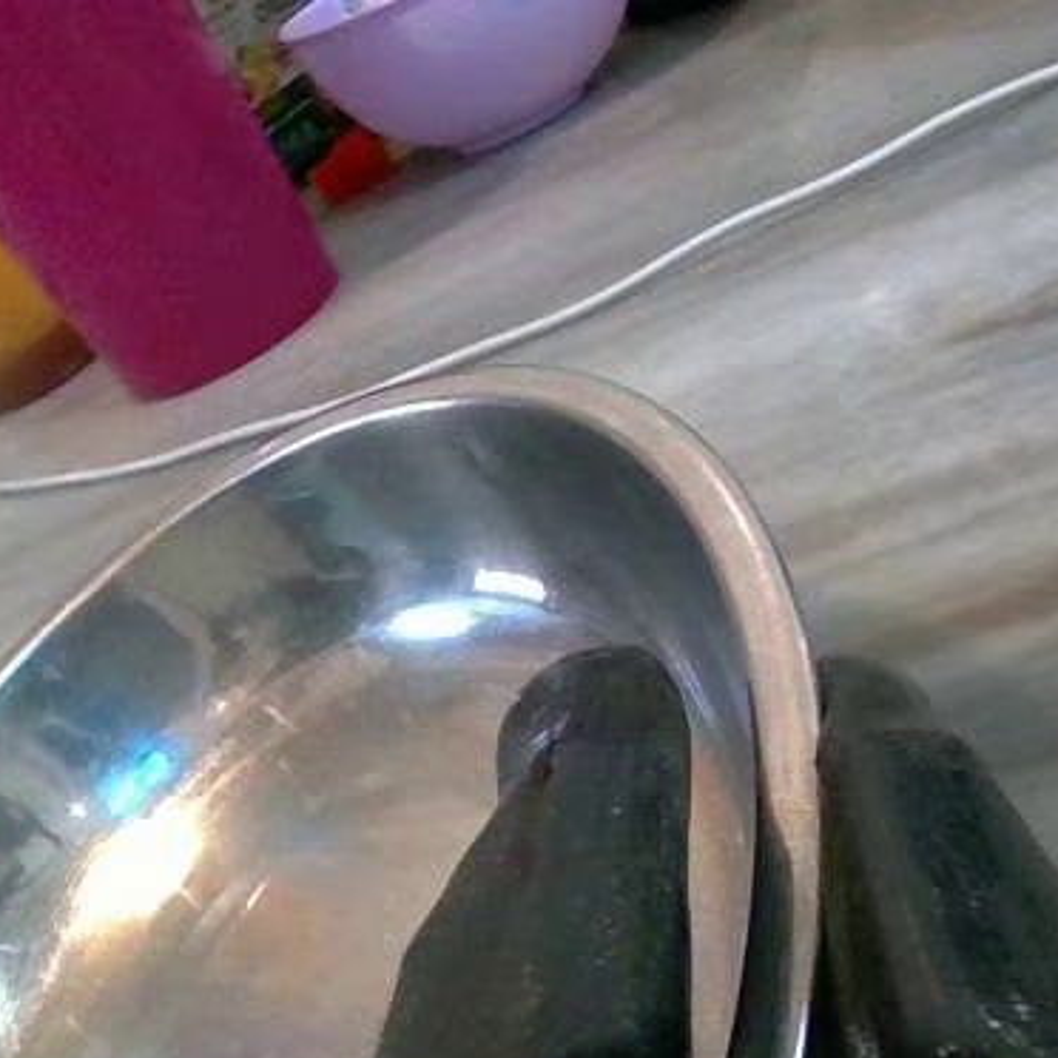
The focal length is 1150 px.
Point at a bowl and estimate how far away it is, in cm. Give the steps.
Position in the image: (439, 72)
Edges: (311, 76), (590, 76)
Size in the image = 590 − 311 = 279 px
Physical size ≈ 9.3 cm
Distance = focal length × physical size ÷ size in the image = 1150 × 9.3 ÷ 279 = 38.3 cm
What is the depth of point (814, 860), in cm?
7.6
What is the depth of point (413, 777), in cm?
15.9
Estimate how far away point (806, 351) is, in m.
0.202
